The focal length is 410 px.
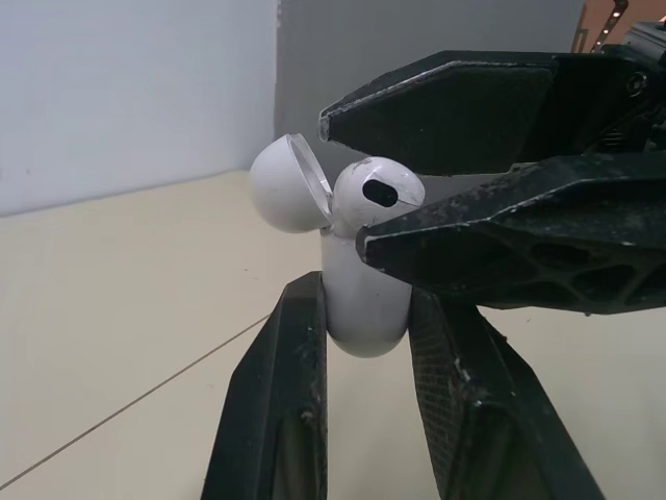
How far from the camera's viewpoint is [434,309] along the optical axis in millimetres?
74

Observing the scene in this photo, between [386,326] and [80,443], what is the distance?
0.215 meters

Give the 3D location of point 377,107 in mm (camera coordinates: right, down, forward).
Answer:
(9, -30, 87)

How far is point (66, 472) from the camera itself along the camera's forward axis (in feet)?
0.660

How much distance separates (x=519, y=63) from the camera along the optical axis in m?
0.088

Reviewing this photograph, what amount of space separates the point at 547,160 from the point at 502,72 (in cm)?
3.2

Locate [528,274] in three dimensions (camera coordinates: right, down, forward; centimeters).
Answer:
(3.0, 0.4, 6.3)

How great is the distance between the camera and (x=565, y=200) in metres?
0.061

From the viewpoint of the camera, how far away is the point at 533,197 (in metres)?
0.060

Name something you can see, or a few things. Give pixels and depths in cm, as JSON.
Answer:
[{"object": "white earbud", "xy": [377, 193], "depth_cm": 7.3}]

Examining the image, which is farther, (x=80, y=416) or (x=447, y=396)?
(x=80, y=416)

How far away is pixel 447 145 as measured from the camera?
9.7 cm

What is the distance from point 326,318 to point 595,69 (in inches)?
3.22

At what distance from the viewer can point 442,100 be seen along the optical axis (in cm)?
8.8

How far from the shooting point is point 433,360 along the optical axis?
0.072 meters

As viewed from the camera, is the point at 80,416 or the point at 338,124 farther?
the point at 80,416

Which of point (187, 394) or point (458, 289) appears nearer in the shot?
point (458, 289)

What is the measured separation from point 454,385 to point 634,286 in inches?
1.36
